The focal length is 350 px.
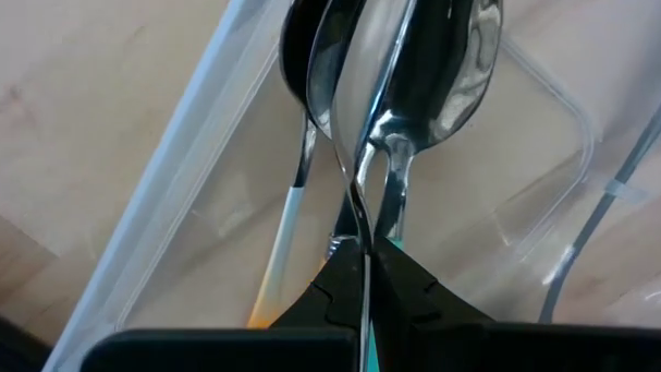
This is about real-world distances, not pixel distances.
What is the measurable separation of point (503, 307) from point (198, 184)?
0.452 ft

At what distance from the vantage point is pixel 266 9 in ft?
0.33

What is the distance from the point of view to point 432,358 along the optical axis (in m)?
0.05

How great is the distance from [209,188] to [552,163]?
0.410 feet

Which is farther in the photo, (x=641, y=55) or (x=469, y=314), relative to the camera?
(x=641, y=55)

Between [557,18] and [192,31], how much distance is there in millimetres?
113

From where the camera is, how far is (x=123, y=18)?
3.87 inches

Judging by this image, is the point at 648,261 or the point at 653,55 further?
the point at 648,261

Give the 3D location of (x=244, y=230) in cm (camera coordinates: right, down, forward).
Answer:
(-3.1, 1.6, 12.6)

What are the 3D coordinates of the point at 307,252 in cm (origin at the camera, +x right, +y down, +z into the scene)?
(-0.9, 2.5, 13.2)

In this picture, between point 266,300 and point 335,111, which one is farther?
point 266,300

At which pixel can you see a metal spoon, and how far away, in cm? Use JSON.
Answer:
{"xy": [412, 67], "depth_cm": 9.7}

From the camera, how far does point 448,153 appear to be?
0.411ft

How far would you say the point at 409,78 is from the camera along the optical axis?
9.8cm

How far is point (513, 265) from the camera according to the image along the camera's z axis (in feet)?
0.48

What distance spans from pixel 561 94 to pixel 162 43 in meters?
0.13

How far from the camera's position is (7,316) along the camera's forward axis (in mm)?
127

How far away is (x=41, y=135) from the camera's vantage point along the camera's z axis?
0.350ft
